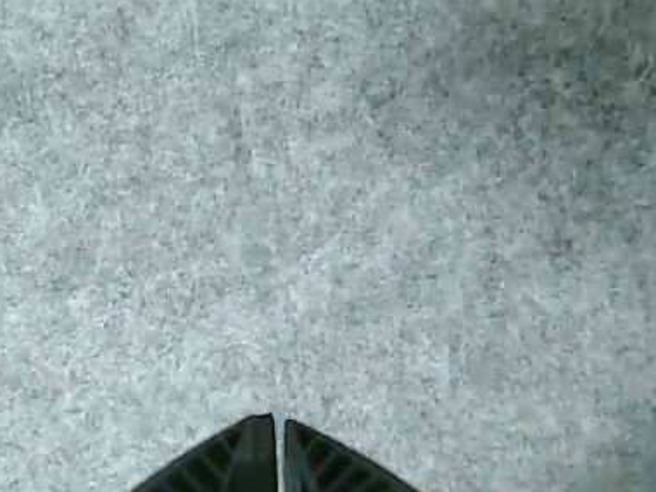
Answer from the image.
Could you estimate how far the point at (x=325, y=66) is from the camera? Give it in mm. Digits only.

224

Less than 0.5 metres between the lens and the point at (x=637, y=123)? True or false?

True.

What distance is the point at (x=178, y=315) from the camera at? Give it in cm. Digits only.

23.8

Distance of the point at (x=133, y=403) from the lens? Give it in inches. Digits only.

9.6

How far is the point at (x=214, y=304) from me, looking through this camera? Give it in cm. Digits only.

23.6

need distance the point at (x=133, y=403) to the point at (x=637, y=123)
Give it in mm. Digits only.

170

